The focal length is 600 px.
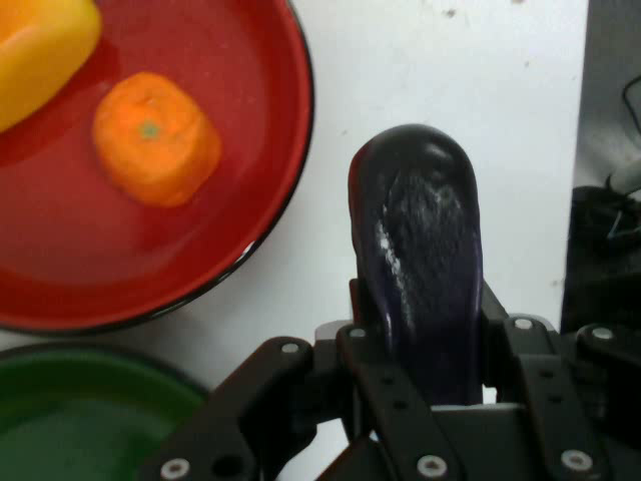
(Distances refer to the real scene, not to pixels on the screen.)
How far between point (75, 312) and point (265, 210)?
0.101 meters

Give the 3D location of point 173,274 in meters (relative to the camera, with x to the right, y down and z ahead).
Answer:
(-0.073, 0.017, 0.300)

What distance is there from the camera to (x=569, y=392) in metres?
0.113

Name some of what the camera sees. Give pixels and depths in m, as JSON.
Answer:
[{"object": "orange", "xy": [155, 139], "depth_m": 0.279}, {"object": "eggplant", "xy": [420, 262], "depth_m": 0.163}]

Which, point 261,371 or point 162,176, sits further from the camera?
point 162,176

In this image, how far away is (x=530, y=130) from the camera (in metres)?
0.350

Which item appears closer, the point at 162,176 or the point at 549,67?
the point at 162,176

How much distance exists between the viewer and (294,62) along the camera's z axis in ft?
1.008

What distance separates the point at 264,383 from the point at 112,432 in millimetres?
198

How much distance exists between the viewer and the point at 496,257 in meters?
0.333

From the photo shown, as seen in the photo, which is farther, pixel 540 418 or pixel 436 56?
pixel 436 56

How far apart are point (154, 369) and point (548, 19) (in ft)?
0.979

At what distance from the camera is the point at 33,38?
0.284m

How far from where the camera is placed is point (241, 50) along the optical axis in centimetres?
33.1

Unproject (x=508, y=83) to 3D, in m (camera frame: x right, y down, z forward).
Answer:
(0.109, -0.091, 0.354)

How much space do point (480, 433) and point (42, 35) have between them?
271mm

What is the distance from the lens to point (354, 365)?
0.429 feet

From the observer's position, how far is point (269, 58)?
1.061ft
